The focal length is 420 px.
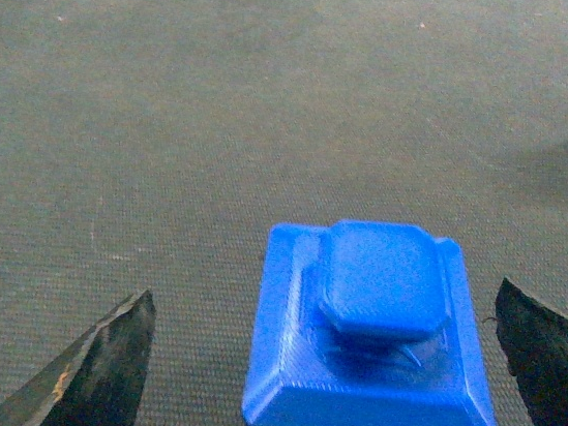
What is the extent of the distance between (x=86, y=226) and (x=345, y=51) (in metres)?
0.22

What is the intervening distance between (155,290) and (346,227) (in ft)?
0.39

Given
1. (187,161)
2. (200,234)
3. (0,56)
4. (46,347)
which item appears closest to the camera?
(46,347)

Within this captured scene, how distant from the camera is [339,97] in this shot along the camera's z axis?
26.6 cm

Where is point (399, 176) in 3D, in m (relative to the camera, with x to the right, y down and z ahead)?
(0.060, -0.019, 0.218)

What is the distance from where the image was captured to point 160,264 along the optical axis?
18.3 cm

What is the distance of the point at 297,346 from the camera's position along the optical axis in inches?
2.91

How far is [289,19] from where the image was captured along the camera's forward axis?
13.52 inches

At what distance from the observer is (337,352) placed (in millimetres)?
72

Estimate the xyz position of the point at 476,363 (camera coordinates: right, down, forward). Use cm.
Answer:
(3.4, 2.7, 7.4)

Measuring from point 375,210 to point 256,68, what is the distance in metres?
0.15

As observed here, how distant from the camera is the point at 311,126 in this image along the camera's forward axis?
0.25 m

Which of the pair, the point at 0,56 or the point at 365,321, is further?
the point at 0,56

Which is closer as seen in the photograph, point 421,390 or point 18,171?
point 421,390

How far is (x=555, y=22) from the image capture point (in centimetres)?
34.6

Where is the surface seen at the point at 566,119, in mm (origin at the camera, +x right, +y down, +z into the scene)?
(170, -56, 249)

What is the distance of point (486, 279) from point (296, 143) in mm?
120

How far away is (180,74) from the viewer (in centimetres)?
28.5

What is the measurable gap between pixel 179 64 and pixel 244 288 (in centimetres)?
18.9

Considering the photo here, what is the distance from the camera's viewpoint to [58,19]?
0.34 metres

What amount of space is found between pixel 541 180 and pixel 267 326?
196mm

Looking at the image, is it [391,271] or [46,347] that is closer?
[391,271]

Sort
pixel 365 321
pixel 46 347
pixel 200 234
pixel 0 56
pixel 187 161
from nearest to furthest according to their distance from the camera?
pixel 365 321
pixel 46 347
pixel 200 234
pixel 187 161
pixel 0 56
